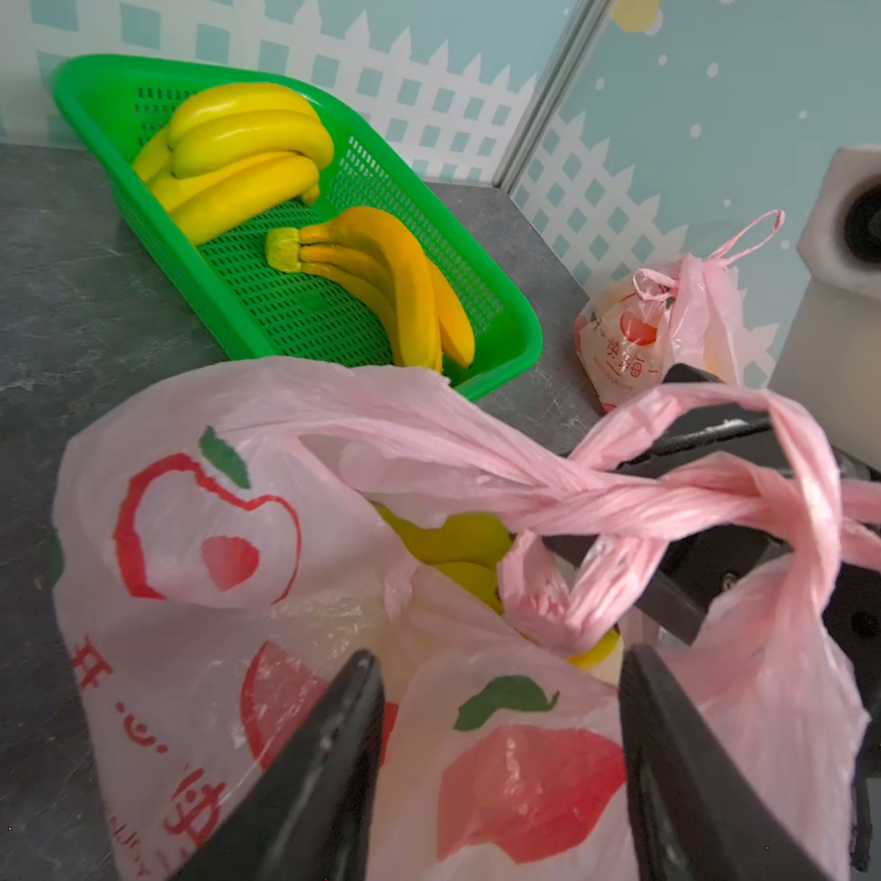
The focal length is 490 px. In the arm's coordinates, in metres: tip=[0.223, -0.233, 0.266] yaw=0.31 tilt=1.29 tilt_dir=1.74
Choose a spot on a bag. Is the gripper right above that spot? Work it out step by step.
Bag: at (239, 570)
Going straight down, the gripper lands at: (281, 863)
Gap right in the image ≈ -0.055 m
Gap up in the image ≈ 0.037 m
Image right, in the arm's axes = (cos(yaw), sin(yaw)) = (cos(0.31), sin(0.31)) = (0.952, 0.305)
Image up, in the arm's axes = (-sin(yaw), cos(yaw)) = (-0.305, 0.952)
Move = gap right × image right + gap up × image up = -0.055 × (0.952, 0.305) + 0.037 × (-0.305, 0.952) = (-0.064, 0.018) m
Goal = tip + move = (0.223, -0.233) + (-0.064, 0.018) = (0.159, -0.215) m
Distance to move = √((-0.064)² + 0.018²) = 0.066 m
Lined up (within 0.02 m)? 0.066 ≥ 0.02, so no
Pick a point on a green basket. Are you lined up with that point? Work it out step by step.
Green basket: at (323, 328)
Going straight down, the gripper lands at: (281, 863)
Gap right in the image ≈ -0.077 m (measured in the arm's xy plane; from this camera angle, the point appears right of the landing spot)
Gap up in the image ≈ 0.361 m
Image right, in the arm's axes = (cos(yaw), sin(yaw)) = (cos(0.31), sin(0.31)) = (0.952, 0.305)
Image up, in the arm's axes = (-sin(yaw), cos(yaw)) = (-0.305, 0.952)
Move = gap right × image right + gap up × image up = -0.077 × (0.952, 0.305) + 0.361 × (-0.305, 0.952) = (-0.183, 0.320) m
Goal = tip + move = (0.223, -0.233) + (-0.183, 0.320) = (0.040, 0.087) m
Distance to move = √((-0.183)² + 0.320²) = 0.369 m
Lined up (within 0.02 m)? 0.369 ≥ 0.02, so no
